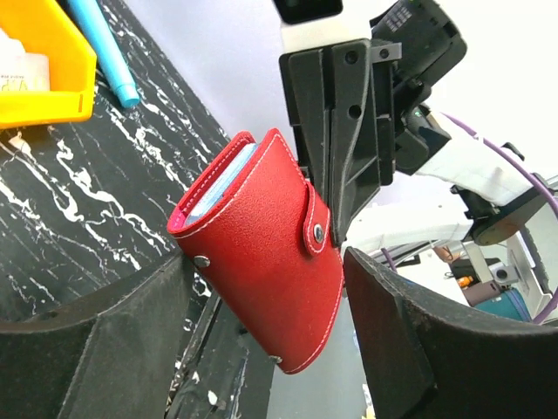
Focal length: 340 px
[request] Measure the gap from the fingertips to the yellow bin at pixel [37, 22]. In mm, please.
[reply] Looks like 357 millimeters.
